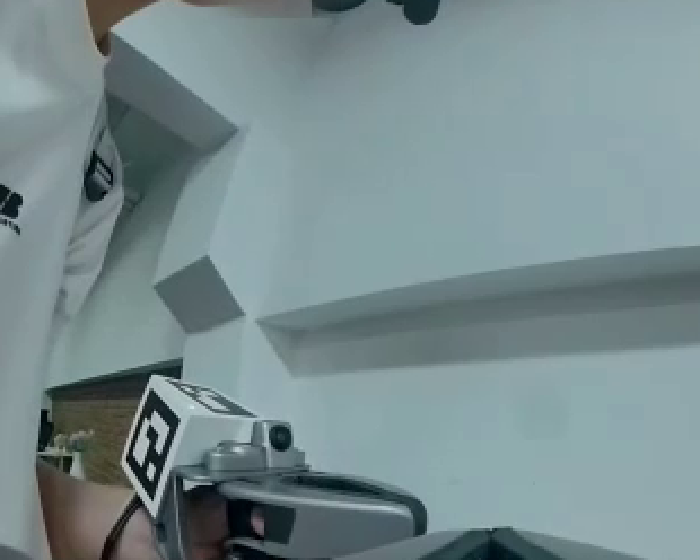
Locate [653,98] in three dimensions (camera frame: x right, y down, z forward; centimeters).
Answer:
(66.6, -50.9, 59.2)

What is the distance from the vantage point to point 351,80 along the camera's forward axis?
139.0cm

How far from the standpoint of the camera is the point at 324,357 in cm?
108.9

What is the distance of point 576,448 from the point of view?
526 millimetres

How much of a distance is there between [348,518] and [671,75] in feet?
3.686

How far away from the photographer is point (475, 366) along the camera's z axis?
75.7cm

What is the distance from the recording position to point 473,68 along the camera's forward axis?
3.268 feet

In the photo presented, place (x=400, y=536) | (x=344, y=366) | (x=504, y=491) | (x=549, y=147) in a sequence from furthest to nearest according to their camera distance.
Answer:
(x=344, y=366), (x=549, y=147), (x=504, y=491), (x=400, y=536)

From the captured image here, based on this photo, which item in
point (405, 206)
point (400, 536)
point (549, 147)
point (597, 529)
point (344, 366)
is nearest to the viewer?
point (400, 536)

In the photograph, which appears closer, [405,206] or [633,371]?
[633,371]

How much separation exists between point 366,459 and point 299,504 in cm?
78.9

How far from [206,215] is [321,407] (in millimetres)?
701

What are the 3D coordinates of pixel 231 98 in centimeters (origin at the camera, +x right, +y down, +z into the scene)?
(-47.1, -67.0, 132.8)

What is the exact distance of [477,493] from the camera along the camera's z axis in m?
0.624

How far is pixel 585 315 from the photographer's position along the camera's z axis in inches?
24.95

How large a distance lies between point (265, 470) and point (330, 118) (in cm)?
133.3

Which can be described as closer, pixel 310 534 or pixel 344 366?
pixel 310 534

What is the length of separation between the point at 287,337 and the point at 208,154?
2.691 feet

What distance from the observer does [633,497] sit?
405 mm

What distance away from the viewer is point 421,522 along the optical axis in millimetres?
138

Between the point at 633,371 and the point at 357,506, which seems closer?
the point at 357,506

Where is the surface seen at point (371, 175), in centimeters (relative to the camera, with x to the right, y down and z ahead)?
(5.2, -30.4, 103.0)

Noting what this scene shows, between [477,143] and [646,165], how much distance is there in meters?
0.421
